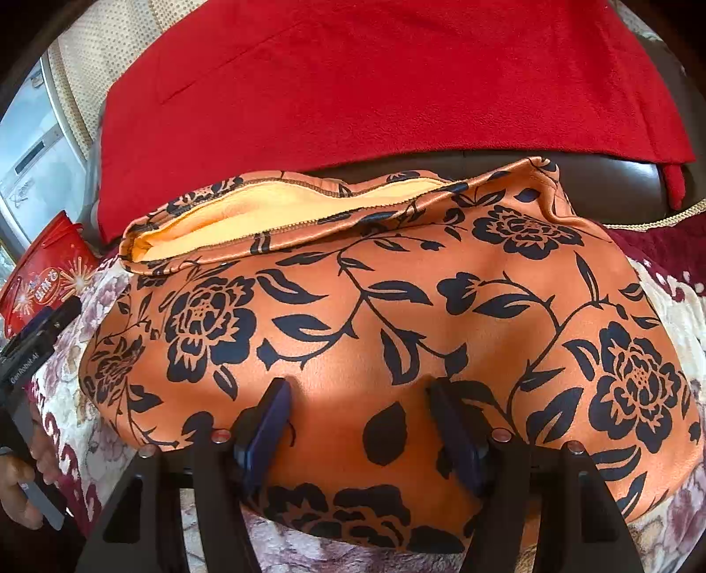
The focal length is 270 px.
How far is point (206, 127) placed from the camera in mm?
370

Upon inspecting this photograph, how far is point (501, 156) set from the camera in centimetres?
30.0

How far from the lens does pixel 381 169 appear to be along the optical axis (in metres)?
0.368

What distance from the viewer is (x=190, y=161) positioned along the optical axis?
1.318ft

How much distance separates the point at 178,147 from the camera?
15.80 inches

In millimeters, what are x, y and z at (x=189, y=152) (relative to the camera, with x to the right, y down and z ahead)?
(-312, -293, 397)

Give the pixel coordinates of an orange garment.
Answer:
(397, 308)

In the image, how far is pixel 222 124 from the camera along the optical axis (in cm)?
36.0

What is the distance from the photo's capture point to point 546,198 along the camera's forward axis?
16.9cm

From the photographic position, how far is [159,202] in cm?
45.4
